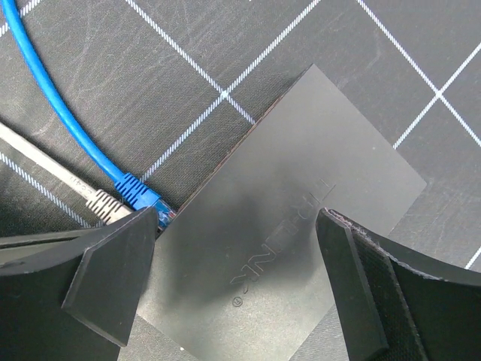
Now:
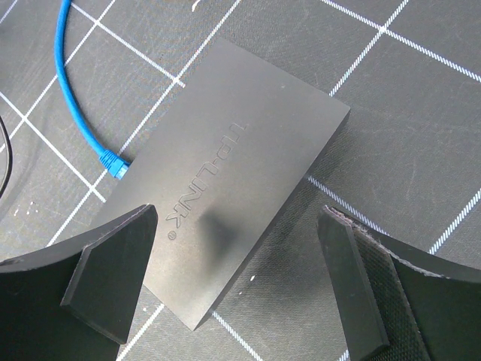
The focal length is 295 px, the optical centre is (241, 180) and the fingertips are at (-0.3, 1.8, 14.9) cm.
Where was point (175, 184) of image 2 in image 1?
[243, 241]
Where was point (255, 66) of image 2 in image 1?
[348, 115]
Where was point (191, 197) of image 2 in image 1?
[263, 259]
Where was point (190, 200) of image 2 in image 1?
[262, 262]
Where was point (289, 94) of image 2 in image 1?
[378, 157]
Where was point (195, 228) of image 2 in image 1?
[265, 294]
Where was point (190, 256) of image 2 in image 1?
[258, 324]
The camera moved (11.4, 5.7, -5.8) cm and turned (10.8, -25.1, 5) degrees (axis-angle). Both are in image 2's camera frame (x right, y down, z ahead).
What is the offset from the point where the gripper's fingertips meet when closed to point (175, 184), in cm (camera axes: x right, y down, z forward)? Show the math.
Same point in image 1: (243, 241)
Lens distortion: small
Without the rotation = (243, 241) rotated by (-10.8, 25.1, -5) degrees = (396, 307)
Shift in x = 396 - 175 = 221 px
Pixels from centre = 396 - 241 = 155 px
Depth = (focal length · move right - pixels from centre · move ahead) / shift = (295 · 11.4 - 155 · (-5.8)) / 221 = (3363 - (-899)) / 221 = 4262 / 221 = 19.3 cm
Right of the camera = (x - centre x) · depth / focal length = (175 - 241) · 19.3 / 295 = -4.3 cm
Down from the camera = (y - centre y) · depth / focal length = (184 - 180) · 19.3 / 295 = 0.3 cm
Offset = (right, down, depth) - fingertips = (-4.3, 0.3, 19.3) - (-0.3, 1.8, 14.9) = (-4.0, -1.5, 4.4) cm
Between the fingers? no
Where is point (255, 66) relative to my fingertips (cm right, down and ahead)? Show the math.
Same point in image 1: (348, 115)
Lens distortion: small
Without the rotation = (348, 115) rotated by (-10.8, 25.1, -5) degrees = (522, 143)
Shift in x = 522 - 255 = 267 px
Pixels from centre = 522 - 241 = 281 px
Depth = (focal length · move right - pixels from centre · move ahead) / shift = (295 · 11.4 - 281 · (-5.8)) / 267 = (3363 - (-1629.8)) / 267 = 4992.8 / 267 = 18.7 cm
Right of the camera = (x - centre x) · depth / focal length = (255 - 241) · 18.7 / 295 = 0.9 cm
Down from the camera = (y - centre y) · depth / focal length = (66 - 180) · 18.7 / 295 = -7.2 cm
Offset = (right, down, depth) - fingertips = (0.9, -7.2, 18.7) - (-0.3, 1.8, 14.9) = (1.2, -9.0, 3.8) cm
Between the fingers? no
